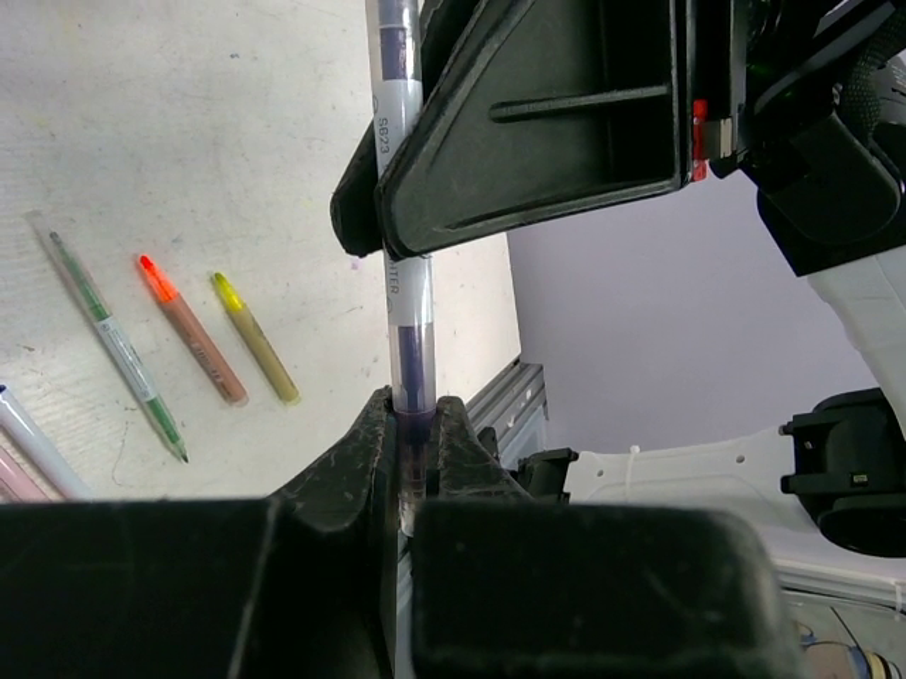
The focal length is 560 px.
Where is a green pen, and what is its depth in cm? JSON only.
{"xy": [74, 275], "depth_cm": 26.0}
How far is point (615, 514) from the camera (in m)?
0.034
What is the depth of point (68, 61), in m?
0.263
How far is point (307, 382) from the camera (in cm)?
40.9
